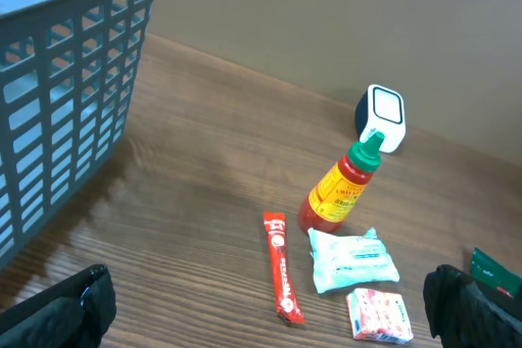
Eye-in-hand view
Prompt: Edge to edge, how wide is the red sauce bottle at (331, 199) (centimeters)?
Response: 4.8 cm

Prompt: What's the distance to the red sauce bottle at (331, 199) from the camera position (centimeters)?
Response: 43.4 cm

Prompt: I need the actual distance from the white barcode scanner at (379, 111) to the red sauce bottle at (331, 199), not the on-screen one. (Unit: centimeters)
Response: 32.7 cm

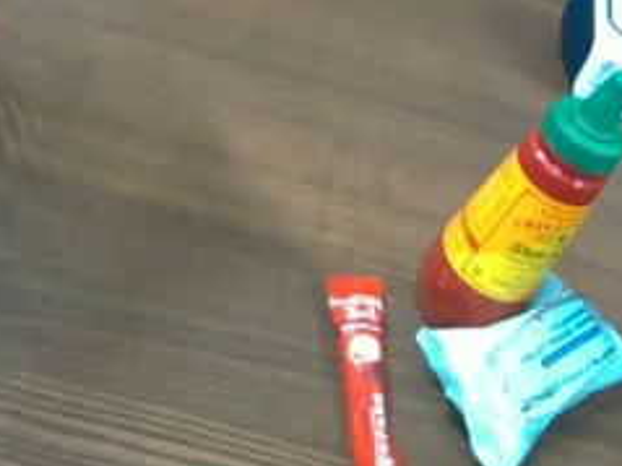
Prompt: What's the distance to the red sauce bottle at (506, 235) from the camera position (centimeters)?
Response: 43.1 cm

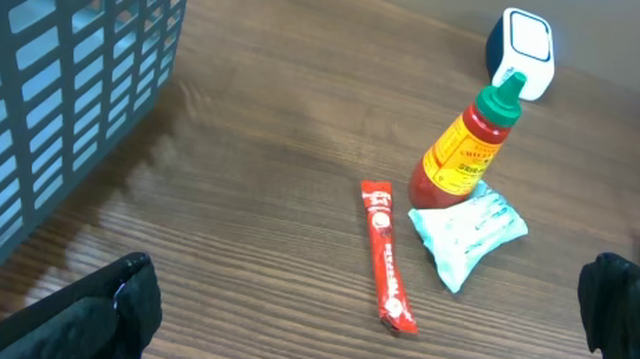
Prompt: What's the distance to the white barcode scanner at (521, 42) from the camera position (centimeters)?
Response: 68.7 cm

